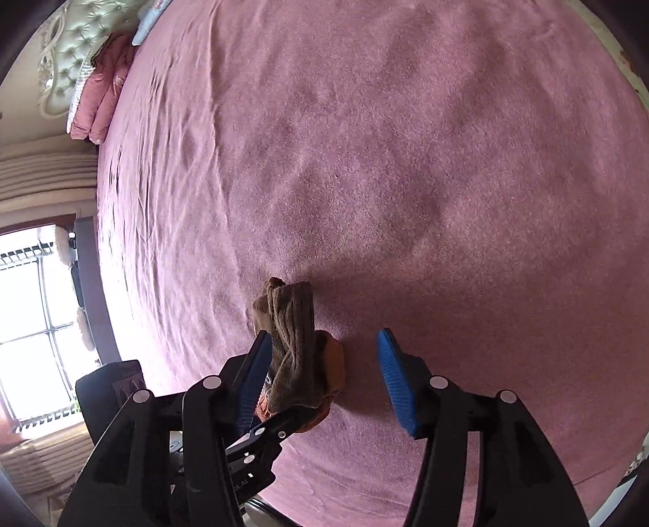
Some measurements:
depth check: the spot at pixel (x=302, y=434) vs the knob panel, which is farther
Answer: no knob panel visible
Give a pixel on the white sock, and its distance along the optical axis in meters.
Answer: not in frame
What is the direct line distance between the spot at pixel (x=349, y=277) and the pink bedspread seen at (x=406, y=162)?
Answer: around 0.079 m
Locate the brown sock and estimate the distance from the camera (meters).
Answer: (x=294, y=345), 0.134 m
